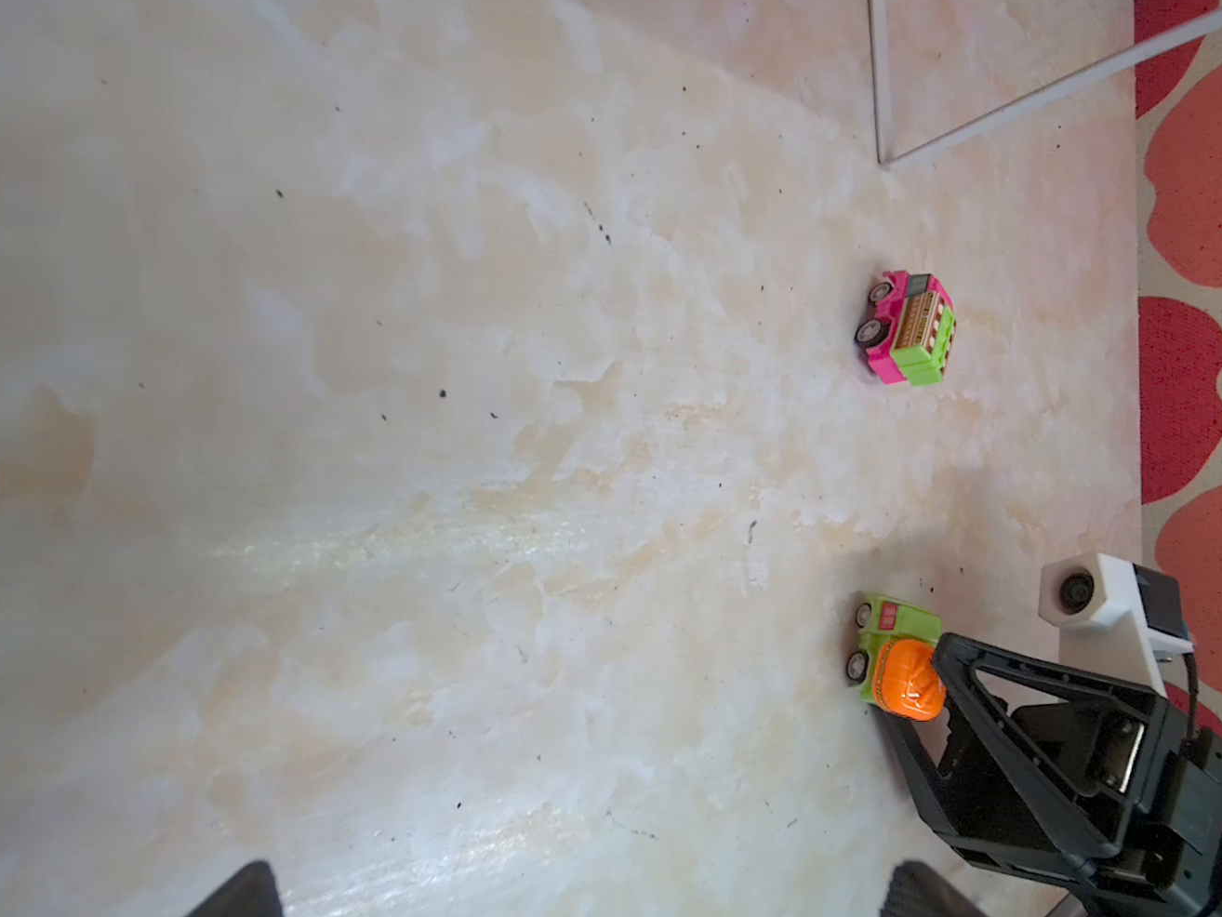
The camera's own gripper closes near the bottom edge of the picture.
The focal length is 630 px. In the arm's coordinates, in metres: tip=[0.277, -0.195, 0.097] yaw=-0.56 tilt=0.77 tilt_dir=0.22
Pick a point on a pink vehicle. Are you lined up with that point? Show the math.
Pink vehicle: at (907, 330)
Spot straight below the gripper: (391, 752)
Offset right in the picture ≈ 0.217 m
Offset up in the picture ≈ 0.142 m
Picture right, in the arm's axes = (cos(yaw), sin(yaw)) = (cos(-0.56), sin(-0.56)) = (0.847, -0.531)
Picture up, in the arm's axes = (-sin(yaw), cos(yaw)) = (0.531, 0.847)
Move = offset right · picture right + offset up · picture up = 0.217 · (0.847, -0.531) + 0.142 · (0.531, 0.847) = (0.259, 0.005) m
Goal = tip + move = (0.277, -0.195) + (0.259, 0.005) = (0.536, -0.190) m
Length of the move = √(0.259² + 0.005²) = 0.259 m
Lined up (within 0.02 m)? 0.259 ≥ 0.02, so no
